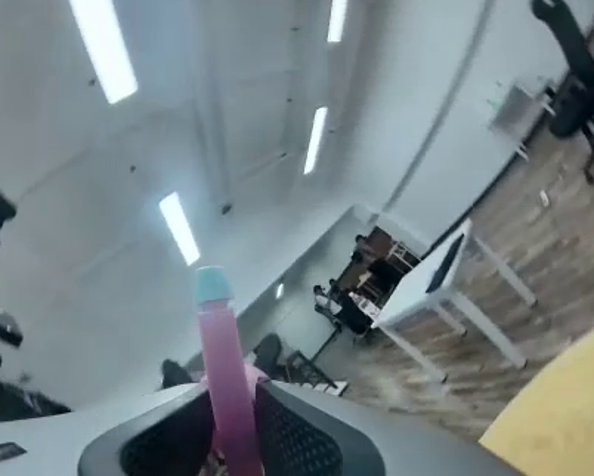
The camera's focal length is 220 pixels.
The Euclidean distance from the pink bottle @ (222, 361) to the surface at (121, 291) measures 413 centimetres.
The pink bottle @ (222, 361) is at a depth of 8 centimetres.
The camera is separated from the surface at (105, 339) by 276 centimetres.
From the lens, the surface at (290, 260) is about 481 centimetres away.
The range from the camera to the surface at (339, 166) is 580 centimetres.
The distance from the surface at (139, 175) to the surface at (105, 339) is 298 centimetres.
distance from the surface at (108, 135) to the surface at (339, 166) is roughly 506 centimetres
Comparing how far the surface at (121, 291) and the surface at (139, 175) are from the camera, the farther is the surface at (121, 291).
